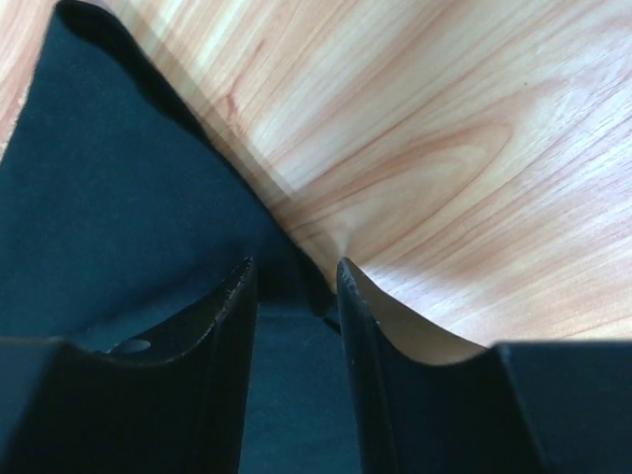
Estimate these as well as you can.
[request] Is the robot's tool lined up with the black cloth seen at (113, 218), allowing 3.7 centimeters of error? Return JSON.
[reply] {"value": false}
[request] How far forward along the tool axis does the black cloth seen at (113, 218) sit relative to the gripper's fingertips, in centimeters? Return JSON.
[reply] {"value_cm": 3.9}
